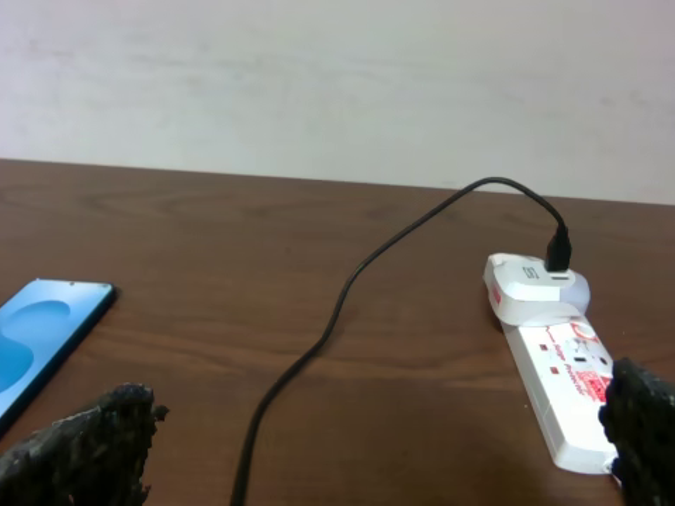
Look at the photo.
Looking at this photo, what's the depth of the spot at pixel (179, 343)?
(A) 71.2 cm
(B) 34.5 cm
(C) 49.5 cm
(D) 102.4 cm
(B) 34.5 cm
Estimate, in the real 3D scene, the distance from the spot at pixel (390, 405) to the spot at pixel (179, 343).
(A) 7.6 cm
(B) 34.2 cm
(C) 72.3 cm
(D) 16.2 cm
(D) 16.2 cm
Give me the direct distance from the spot at pixel (446, 298) to the spot at pixel (608, 242).
(A) 35.9 cm
(B) 24.0 cm
(C) 53.6 cm
(D) 80.1 cm
(B) 24.0 cm
Guess how far the spot at pixel (422, 108) is from the lens.
(A) 26.6 cm
(B) 56.3 cm
(B) 56.3 cm
how far away is the spot at pixel (553, 409) from the camera in this shot
(A) 39.6 cm
(B) 27.1 cm
(B) 27.1 cm
quick check: the spot at pixel (446, 298) or the spot at pixel (390, 405) closer to cam?
(A) the spot at pixel (390, 405)
(B) the spot at pixel (446, 298)
(A) the spot at pixel (390, 405)
I want to know how far the spot at pixel (608, 242) is from the camera.
(A) 50.1 cm
(B) 71.2 cm
(A) 50.1 cm
